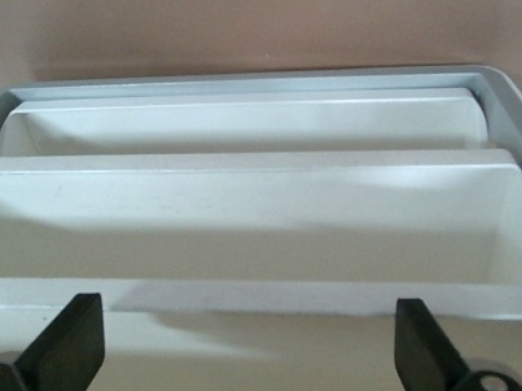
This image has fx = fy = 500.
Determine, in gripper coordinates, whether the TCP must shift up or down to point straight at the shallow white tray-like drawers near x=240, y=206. up
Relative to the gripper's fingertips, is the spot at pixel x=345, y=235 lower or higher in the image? higher
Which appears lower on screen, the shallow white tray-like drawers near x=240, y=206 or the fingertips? the fingertips
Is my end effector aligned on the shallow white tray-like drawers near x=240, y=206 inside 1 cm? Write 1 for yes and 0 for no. 0
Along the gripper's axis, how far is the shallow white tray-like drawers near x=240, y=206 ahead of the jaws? 5.4 cm
